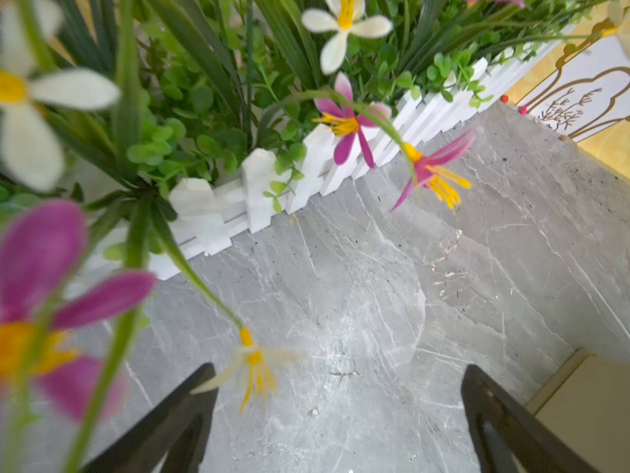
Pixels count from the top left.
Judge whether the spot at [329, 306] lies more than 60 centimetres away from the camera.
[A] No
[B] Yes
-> A
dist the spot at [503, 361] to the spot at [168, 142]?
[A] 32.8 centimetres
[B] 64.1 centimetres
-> A
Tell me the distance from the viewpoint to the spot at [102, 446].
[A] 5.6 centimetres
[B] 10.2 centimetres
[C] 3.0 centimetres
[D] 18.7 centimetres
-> D
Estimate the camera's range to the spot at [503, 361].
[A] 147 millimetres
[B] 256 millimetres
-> B
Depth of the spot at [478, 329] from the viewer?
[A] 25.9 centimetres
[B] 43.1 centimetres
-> A
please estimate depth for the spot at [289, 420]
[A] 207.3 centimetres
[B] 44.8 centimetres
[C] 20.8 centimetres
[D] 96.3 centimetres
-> C
